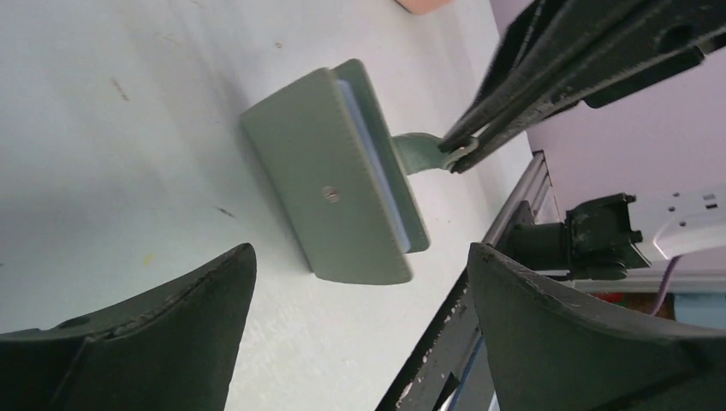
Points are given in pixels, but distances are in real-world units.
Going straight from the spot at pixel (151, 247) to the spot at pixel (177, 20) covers 114 millimeters.
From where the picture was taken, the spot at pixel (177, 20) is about 183 millimeters away.
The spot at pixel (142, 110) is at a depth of 165 millimeters.
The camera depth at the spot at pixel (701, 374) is 50 millimeters.
